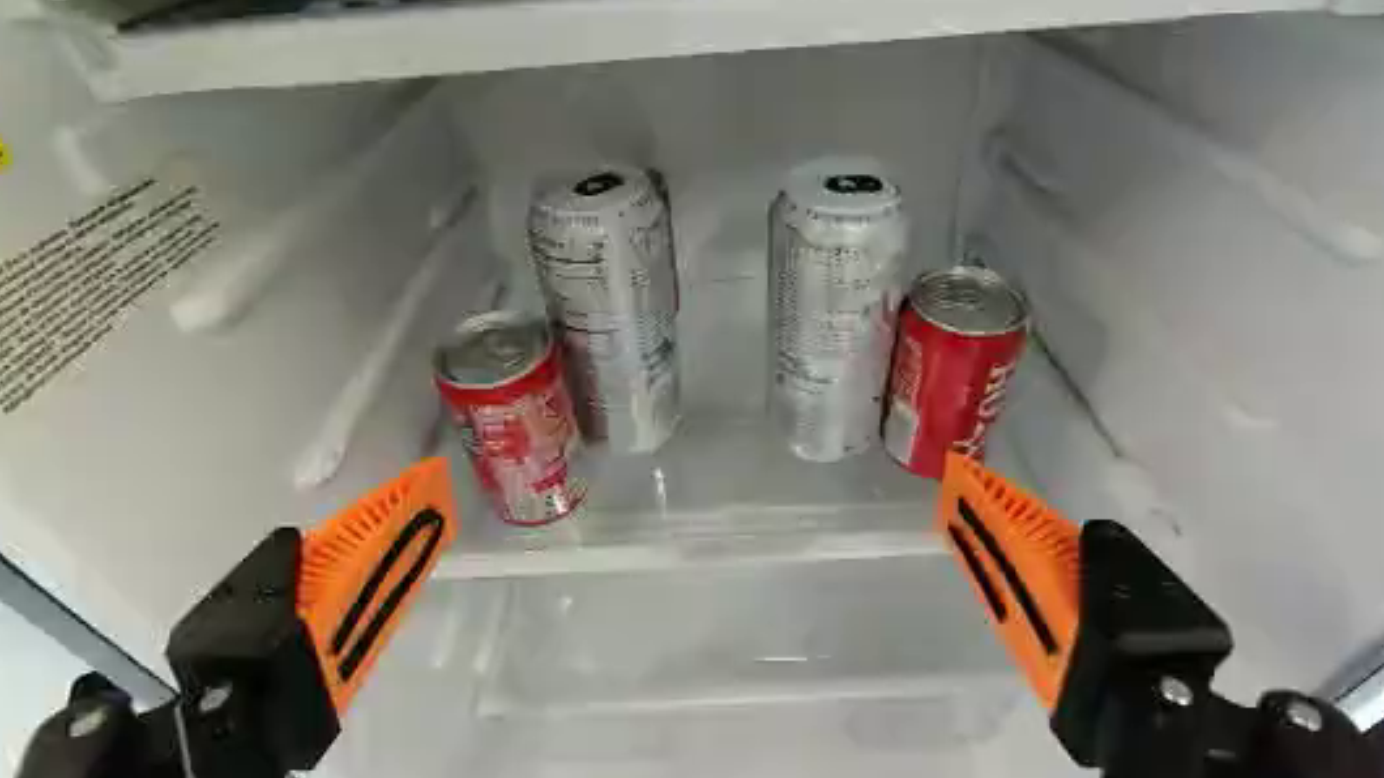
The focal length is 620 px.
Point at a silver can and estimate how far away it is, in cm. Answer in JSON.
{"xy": [836, 212], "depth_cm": 26.1}
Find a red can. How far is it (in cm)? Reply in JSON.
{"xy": [964, 322], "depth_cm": 28.5}
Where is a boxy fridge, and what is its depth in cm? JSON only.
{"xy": [708, 700], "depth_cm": 42.8}
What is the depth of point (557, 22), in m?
0.17
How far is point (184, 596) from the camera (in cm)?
20.1
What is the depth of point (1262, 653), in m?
0.27
